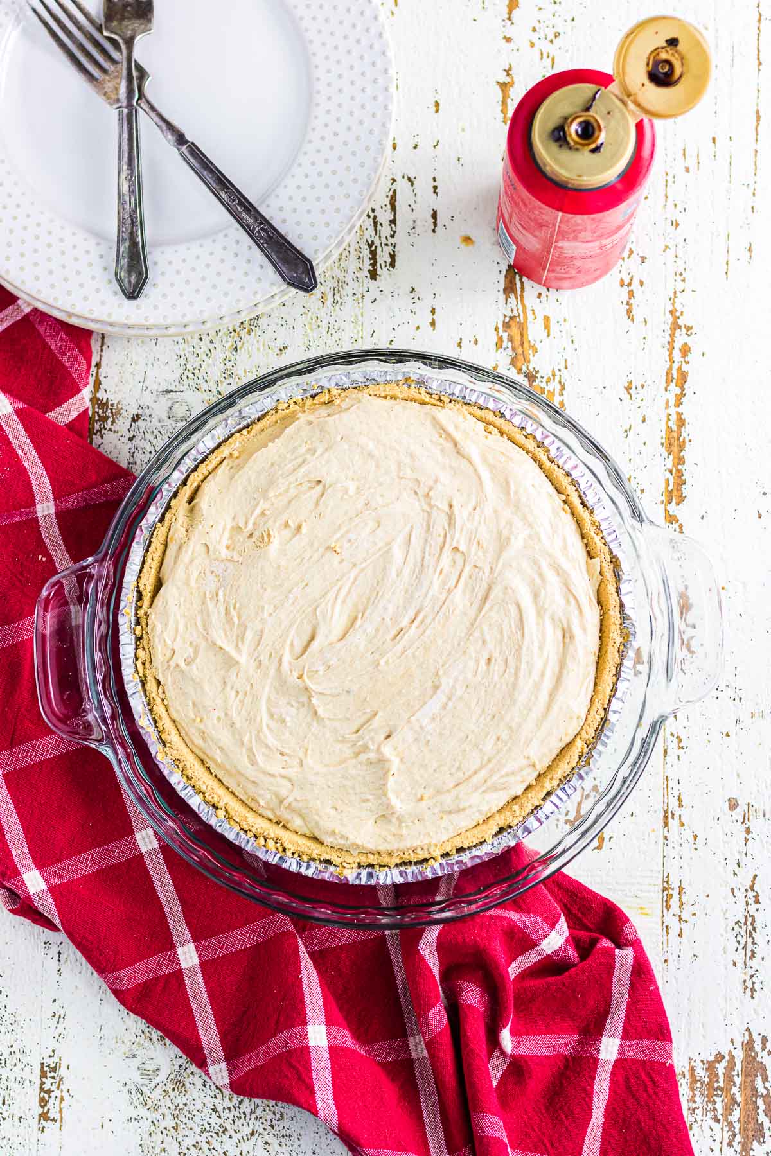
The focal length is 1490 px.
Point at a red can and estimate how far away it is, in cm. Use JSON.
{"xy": [592, 154], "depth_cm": 57.4}
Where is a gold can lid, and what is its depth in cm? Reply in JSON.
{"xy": [583, 137], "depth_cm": 57.4}
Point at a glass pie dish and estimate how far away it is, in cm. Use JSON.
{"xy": [460, 878], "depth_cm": 64.8}
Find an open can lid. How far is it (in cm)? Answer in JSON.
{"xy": [662, 67], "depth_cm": 55.9}
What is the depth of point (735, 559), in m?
0.700
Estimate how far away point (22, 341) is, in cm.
69.0
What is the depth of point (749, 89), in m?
0.707
